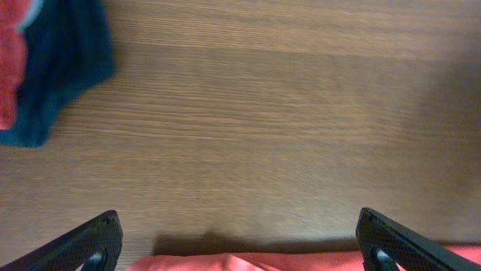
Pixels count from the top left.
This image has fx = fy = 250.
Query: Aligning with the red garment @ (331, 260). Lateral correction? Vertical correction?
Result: Right: 3.6 inches / down: 5.9 inches.
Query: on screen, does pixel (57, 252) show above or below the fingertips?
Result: Below.
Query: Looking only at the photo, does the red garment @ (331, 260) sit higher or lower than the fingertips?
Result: Lower.
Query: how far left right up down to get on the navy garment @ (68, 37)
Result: Left: 7.1 inches / up: 2.1 inches.
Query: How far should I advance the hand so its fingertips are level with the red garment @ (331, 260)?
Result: Approximately 3.7 inches.
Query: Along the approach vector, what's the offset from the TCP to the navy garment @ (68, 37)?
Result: Approximately 7.8 inches.
